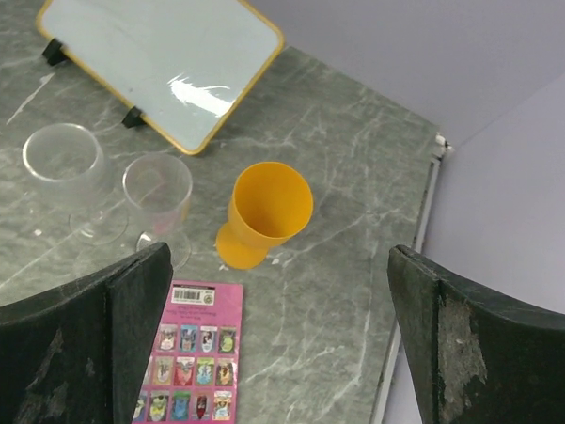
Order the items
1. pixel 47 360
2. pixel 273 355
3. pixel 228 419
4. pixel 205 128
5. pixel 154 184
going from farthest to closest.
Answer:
pixel 205 128 → pixel 273 355 → pixel 228 419 → pixel 154 184 → pixel 47 360

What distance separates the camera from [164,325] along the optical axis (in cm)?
45.1

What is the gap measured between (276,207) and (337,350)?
21.9 centimetres

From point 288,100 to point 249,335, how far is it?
0.383 m

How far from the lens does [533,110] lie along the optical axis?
20.88 inches

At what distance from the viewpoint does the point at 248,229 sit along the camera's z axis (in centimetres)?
35.9

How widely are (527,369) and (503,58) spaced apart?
1.975 ft

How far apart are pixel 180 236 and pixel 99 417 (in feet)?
1.371

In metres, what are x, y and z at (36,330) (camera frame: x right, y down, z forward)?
(-0.045, 0.022, 0.068)

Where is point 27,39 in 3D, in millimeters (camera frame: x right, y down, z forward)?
(-370, -252, 539)

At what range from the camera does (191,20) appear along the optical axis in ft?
1.633

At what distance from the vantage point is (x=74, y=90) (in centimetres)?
53.1

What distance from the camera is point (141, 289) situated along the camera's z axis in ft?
0.384

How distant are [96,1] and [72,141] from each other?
285 mm

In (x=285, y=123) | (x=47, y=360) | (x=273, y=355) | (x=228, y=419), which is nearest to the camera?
(x=47, y=360)

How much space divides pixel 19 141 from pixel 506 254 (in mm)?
643

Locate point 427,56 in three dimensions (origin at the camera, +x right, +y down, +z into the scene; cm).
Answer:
(23.4, -25.1, 58.3)

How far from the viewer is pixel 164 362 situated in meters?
0.438

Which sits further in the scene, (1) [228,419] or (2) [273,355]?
(2) [273,355]

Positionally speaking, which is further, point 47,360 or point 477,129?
point 477,129

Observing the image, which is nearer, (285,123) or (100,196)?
(100,196)

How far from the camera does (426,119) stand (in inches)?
27.50

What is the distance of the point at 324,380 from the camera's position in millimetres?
485
